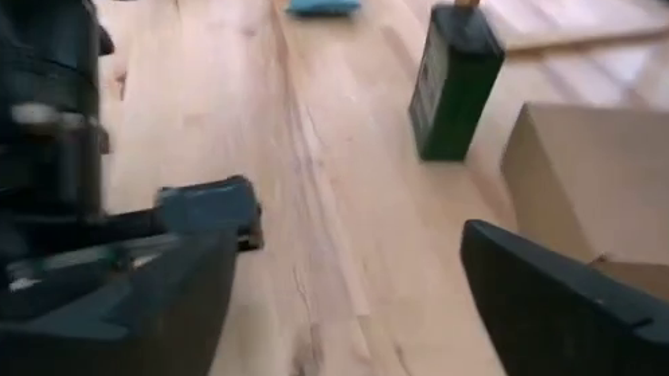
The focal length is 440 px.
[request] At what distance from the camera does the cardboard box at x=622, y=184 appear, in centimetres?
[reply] 20.7 cm, roughly.
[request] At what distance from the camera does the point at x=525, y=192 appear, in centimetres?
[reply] 24.9 cm, roughly.
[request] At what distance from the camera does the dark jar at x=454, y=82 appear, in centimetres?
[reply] 23.9 cm, roughly.
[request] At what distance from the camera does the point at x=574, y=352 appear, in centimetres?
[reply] 7.2 cm, roughly.
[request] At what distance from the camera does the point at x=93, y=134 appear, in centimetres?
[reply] 15.1 cm, roughly.
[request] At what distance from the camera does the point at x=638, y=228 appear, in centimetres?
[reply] 19.0 cm, roughly.
